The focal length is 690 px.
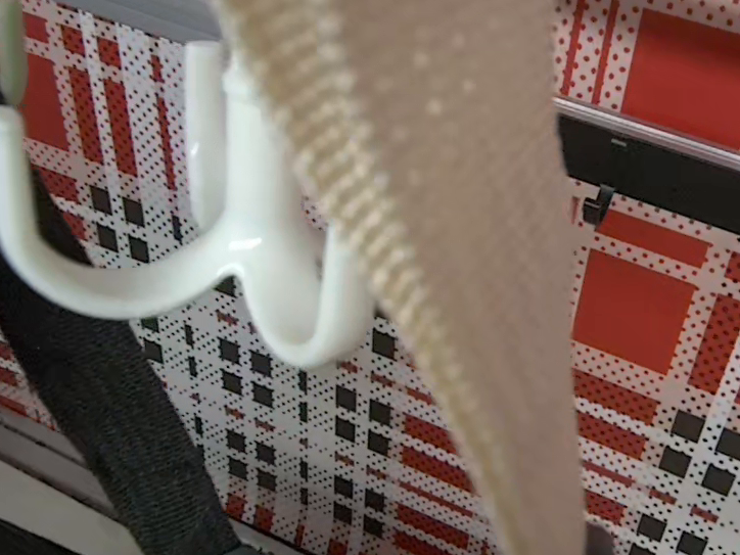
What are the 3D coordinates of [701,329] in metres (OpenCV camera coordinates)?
(0.202, 0.031, 0.390)

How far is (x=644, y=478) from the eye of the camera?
474 mm

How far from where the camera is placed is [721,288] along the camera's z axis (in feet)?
1.215

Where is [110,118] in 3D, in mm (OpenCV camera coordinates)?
(-181, -113, 565)

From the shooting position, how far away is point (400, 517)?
0.635 m

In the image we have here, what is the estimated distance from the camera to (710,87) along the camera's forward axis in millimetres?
317

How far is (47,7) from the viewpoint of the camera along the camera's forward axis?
0.539 meters

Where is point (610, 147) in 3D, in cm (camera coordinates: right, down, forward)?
(12.0, -6.0, 32.3)

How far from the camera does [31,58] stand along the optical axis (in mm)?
574

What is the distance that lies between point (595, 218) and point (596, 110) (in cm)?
7.0

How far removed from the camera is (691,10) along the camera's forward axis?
305 millimetres

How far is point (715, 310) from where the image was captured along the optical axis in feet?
1.242

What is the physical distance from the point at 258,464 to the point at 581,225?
0.413 m

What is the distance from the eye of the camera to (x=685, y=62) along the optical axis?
319 mm
